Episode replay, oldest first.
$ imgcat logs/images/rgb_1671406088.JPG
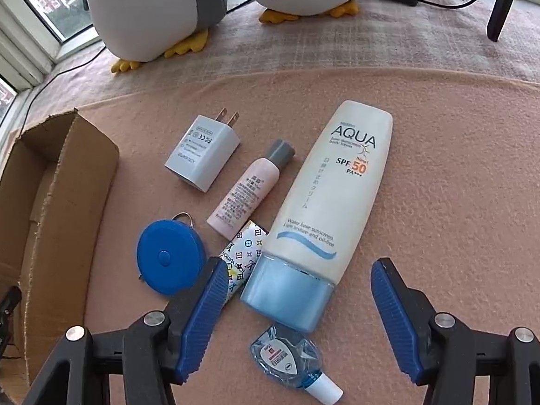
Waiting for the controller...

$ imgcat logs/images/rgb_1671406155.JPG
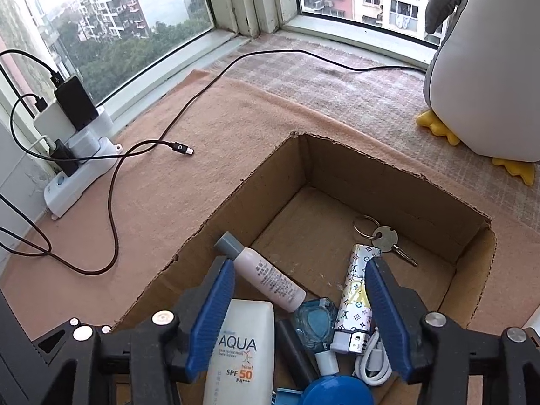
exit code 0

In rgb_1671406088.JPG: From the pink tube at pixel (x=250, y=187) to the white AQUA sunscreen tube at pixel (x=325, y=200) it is 4.9 centimeters.
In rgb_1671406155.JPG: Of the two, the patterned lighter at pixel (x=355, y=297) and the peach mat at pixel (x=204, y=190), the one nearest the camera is the patterned lighter.
